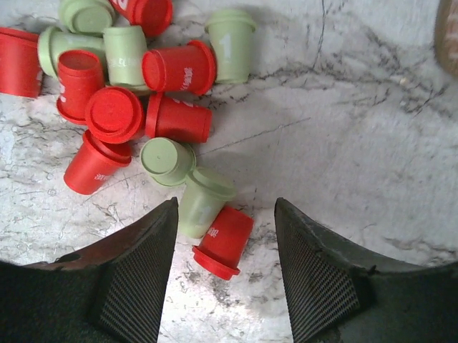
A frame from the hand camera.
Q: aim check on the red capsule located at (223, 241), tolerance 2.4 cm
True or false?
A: false
